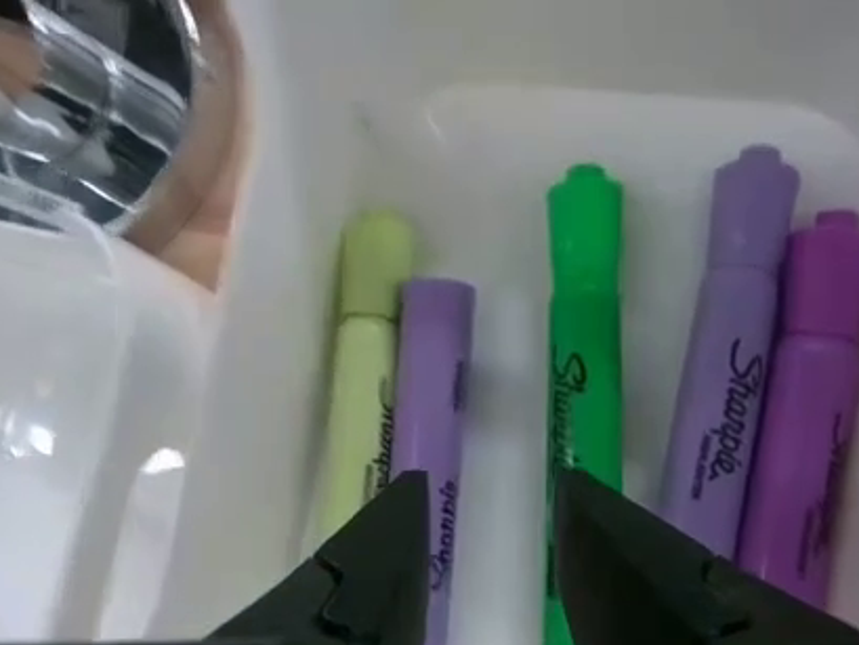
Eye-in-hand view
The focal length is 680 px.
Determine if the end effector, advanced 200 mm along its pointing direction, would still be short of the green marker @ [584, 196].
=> No.
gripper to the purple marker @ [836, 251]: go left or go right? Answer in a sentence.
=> In the photo, the purple marker @ [836, 251] is found to the right of the gripper.
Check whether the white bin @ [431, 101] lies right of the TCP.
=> No.
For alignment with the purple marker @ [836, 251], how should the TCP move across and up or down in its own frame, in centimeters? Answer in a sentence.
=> The alignment correction needed for the purple marker @ [836, 251] in the gripper's frame is 7.5 cm to the right and 3.1 cm up.
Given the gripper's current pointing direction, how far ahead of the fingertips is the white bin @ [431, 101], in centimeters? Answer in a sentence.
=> The approach-axis offset between the TCP and the white bin @ [431, 101] is 10.4 cm.
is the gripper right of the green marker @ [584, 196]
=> No.
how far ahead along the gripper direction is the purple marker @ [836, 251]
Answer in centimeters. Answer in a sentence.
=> For the fingertips to be even with the purple marker @ [836, 251], the arm must advance 4.8 cm.
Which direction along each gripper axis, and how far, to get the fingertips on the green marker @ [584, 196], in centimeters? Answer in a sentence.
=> Using the gripper's own axes, the move from the fingertips to the green marker @ [584, 196] is 2.5 cm to the right, 4.0 cm up and 6.9 cm forward.
